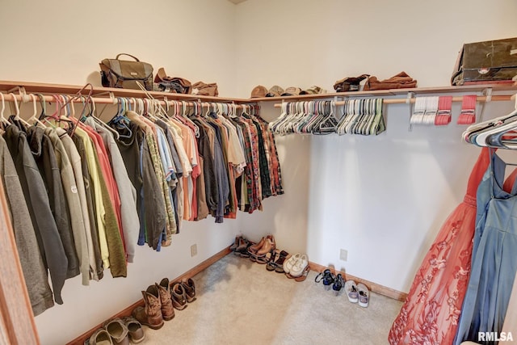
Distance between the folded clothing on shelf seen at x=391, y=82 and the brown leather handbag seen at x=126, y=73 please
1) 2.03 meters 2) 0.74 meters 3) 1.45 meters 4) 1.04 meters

1

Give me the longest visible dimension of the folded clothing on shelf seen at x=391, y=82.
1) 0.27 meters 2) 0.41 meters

2

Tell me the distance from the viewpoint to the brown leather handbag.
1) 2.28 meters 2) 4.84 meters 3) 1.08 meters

1

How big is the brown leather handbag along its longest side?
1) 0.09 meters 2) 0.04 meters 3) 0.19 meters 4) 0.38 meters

4

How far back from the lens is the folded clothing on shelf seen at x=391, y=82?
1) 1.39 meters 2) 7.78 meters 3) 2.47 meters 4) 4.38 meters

3

